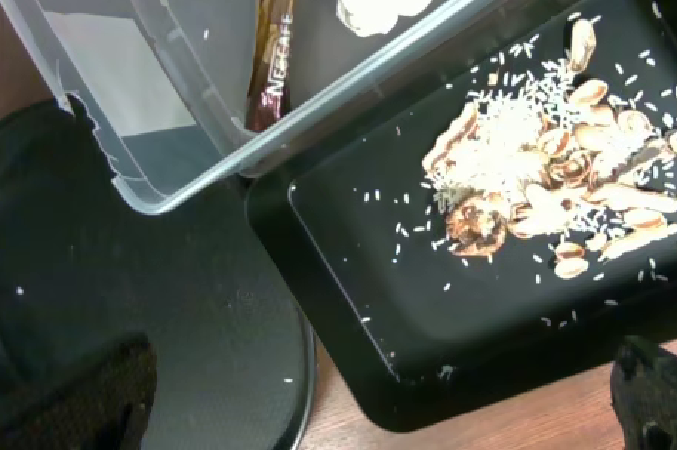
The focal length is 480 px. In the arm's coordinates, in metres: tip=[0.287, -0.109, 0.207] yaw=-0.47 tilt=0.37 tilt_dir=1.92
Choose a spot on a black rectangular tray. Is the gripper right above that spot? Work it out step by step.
Black rectangular tray: pixel (449, 333)
Going straight down, the gripper lands at: (477, 181)
Gap right in the picture ≈ -0.015 m
Gap up in the picture ≈ -0.107 m
Picture right, in the arm's axes = (cos(yaw), sin(yaw)) = (cos(-0.47), sin(-0.47)) = (0.892, -0.453)
Picture up, in the arm's axes = (-sin(yaw), cos(yaw)) = (0.453, 0.892)
Move = gap right · picture right + gap up · picture up = -0.015 · (0.892, -0.453) + (-0.107) · (0.453, 0.892) = (-0.062, -0.089) m
Goal = tip + move = (0.287, -0.109) + (-0.062, -0.089) = (0.225, -0.198) m
Distance to move = √((-0.062)² + (-0.089)²) = 0.108 m
Lined up (within 0.02 m)? 0.108 ≥ 0.02, so no
